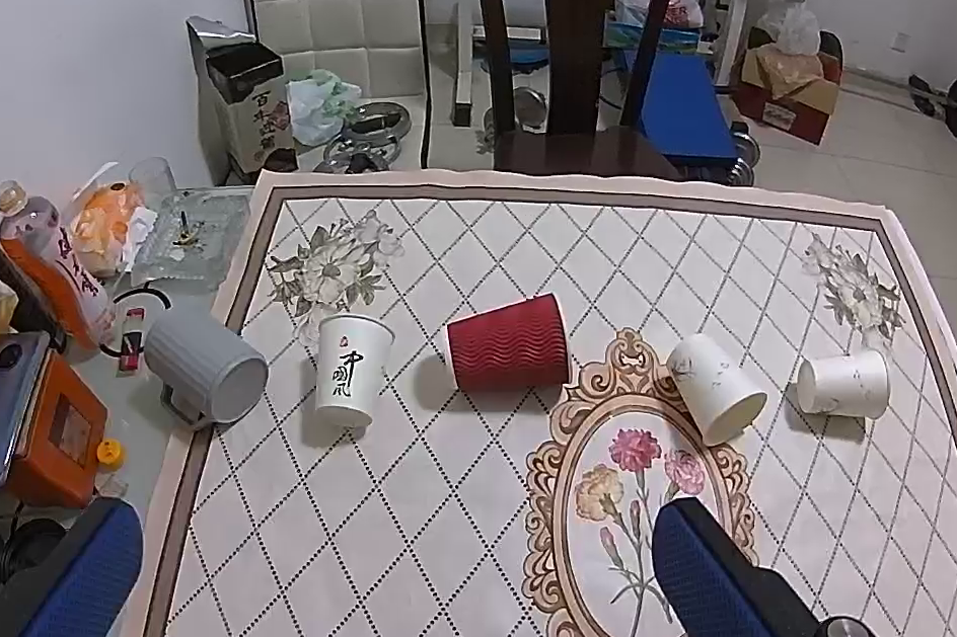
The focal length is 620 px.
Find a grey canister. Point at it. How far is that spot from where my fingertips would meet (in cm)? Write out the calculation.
Where the fingertips would meet: at (391, 480), depth ~ 13.1 cm
Grey canister: at (211, 375), depth ~ 53.0 cm
Forward = object depth - fingertip depth = 53.0 - 13.1 = 39.9 cm
Right of the fingertips ~ -15.9 cm
Down from the fingertips ~ 1.5 cm
Distance = sqrt(forward**2 + right**2 + down**2) = sqrt(39.9**2 + (-15.9)**2 + 1.5**2) = 43.0 cm
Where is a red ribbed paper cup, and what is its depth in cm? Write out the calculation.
Position in the image: (515, 347)
Edges: (452, 363), (565, 336)
Apparent size = sqrt((565 - 452)**2 + (363 - 336)**2) = 116 px
Real size ~ 10.1 cm
Depth = focal length * real size / apparent size = 620 * 10.1 / 116 = 54.0 cm
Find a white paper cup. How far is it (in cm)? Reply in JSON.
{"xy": [723, 398], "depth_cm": 47.8}
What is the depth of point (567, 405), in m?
0.56
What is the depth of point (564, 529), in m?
0.49
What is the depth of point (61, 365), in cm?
52.1
